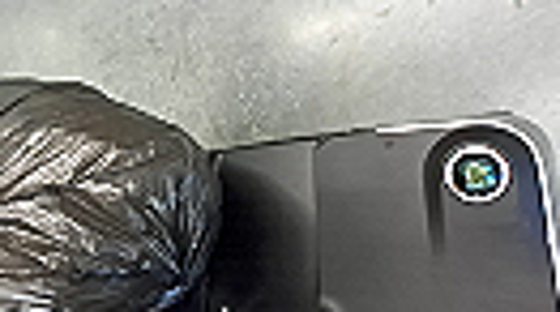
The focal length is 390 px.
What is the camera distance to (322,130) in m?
0.73

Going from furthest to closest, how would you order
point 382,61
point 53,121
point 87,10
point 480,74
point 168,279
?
point 87,10
point 382,61
point 480,74
point 168,279
point 53,121

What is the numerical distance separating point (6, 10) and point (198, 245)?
51.41 inches

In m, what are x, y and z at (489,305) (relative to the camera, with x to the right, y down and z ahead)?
(0.187, 0.134, 0.339)

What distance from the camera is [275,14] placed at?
0.79 metres

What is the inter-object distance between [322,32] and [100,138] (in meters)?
0.49

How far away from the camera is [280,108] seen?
779 millimetres

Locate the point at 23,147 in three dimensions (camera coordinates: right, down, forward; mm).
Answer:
(-236, -8, 364)

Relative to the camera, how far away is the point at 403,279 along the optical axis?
37.7 centimetres

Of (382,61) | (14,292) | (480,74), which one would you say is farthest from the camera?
(382,61)

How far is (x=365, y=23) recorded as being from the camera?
0.70 m

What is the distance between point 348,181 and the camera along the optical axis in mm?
423

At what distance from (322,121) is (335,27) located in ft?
0.59

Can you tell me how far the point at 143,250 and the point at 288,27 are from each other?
1.805 feet

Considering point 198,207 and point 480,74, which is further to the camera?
point 480,74

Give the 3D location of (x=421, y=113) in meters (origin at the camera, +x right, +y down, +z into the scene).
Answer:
(0.241, -0.073, 0.649)

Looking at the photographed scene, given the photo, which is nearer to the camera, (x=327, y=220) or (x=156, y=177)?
(x=156, y=177)

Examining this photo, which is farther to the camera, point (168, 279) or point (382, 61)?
point (382, 61)

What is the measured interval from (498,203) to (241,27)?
0.65m

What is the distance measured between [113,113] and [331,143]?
0.790ft

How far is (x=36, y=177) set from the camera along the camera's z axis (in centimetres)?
35.8

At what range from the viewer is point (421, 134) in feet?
1.27

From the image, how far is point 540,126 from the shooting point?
1.849ft
